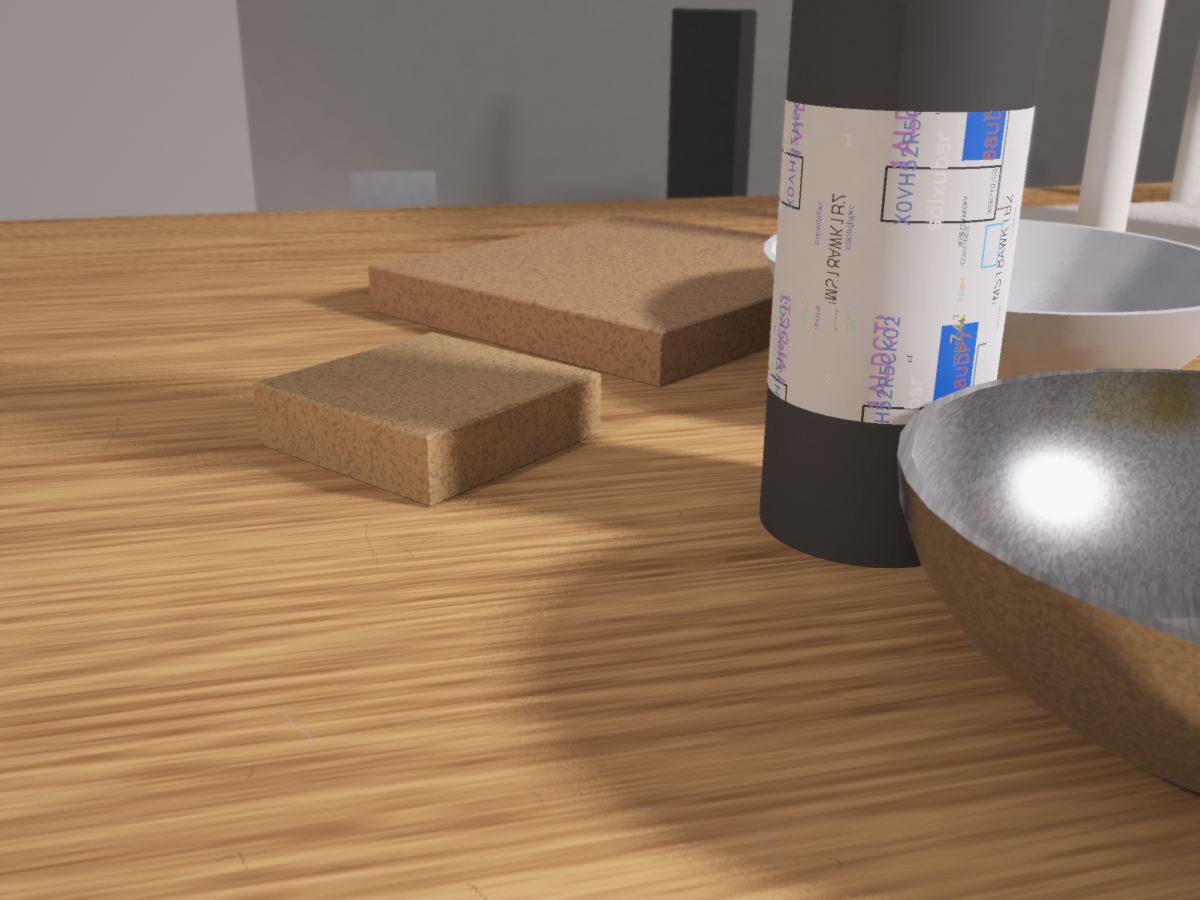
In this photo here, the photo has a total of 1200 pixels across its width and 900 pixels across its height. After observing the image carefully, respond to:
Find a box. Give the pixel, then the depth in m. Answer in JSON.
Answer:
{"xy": [428, 414], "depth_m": 0.346}

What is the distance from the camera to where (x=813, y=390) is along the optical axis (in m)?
0.295

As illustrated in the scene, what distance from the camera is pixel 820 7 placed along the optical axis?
0.879ft

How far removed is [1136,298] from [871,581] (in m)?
0.245

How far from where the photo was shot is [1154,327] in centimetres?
35.9

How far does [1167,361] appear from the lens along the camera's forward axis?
14.87 inches

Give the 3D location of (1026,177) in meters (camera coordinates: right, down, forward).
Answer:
(1.293, -0.826, 3.509)

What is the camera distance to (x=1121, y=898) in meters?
0.192

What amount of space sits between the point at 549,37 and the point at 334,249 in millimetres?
3871

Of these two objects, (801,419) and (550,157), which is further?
(550,157)

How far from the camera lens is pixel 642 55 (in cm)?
409.9

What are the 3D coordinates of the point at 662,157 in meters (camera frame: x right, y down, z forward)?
(0.225, -1.055, 4.176)

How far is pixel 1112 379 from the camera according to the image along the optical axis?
0.297 m

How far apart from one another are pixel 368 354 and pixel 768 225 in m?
0.431

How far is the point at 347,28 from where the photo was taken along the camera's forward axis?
4.812 metres

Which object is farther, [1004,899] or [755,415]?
[755,415]

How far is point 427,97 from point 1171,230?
4.289 metres

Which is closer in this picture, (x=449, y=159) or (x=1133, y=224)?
(x=1133, y=224)
